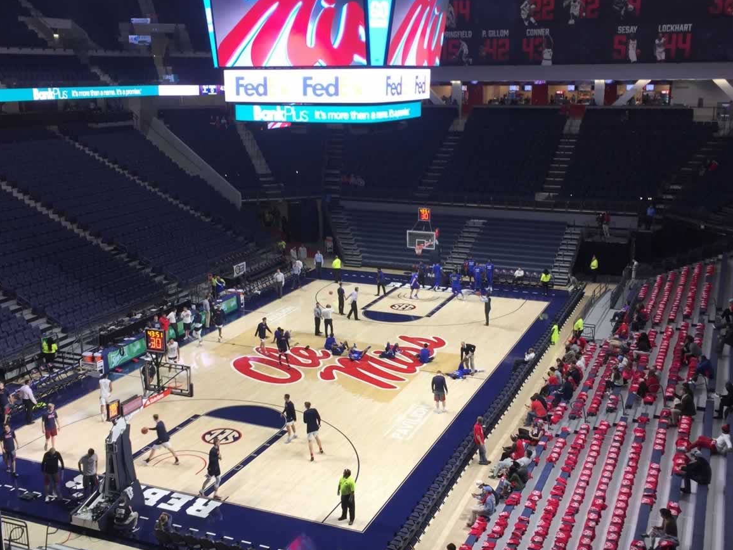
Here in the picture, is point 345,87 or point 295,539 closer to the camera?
point 295,539

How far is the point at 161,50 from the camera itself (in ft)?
134

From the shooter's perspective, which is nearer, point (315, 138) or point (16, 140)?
point (16, 140)

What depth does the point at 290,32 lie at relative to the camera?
17.7m

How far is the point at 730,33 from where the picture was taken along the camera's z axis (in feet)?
109

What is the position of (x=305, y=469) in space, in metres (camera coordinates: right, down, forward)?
(-1.33, 4.20, 17.53)

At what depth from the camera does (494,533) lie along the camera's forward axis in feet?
46.1

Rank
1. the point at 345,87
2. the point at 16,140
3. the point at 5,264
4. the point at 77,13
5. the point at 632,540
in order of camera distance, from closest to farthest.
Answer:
the point at 632,540, the point at 345,87, the point at 5,264, the point at 16,140, the point at 77,13

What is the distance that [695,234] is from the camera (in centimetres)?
3310

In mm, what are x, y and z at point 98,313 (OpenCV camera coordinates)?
(-8554, 1216, 25751)

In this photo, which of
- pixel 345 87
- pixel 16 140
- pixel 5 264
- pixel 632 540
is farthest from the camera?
pixel 16 140

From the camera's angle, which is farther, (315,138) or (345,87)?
(315,138)

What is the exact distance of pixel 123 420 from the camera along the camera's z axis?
15395 millimetres

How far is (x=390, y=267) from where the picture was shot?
37435 millimetres

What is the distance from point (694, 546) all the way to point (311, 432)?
795 cm

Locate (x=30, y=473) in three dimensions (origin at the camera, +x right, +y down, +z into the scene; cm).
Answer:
(-723, 428, 1729)

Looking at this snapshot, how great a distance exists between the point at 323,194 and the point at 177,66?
985 centimetres

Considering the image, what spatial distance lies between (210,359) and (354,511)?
10452mm

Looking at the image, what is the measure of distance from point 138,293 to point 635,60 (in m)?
22.7

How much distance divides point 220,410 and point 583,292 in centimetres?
1696

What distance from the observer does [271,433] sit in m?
19.3

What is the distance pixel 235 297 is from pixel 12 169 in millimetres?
9923

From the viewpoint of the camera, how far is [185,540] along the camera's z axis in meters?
13.7
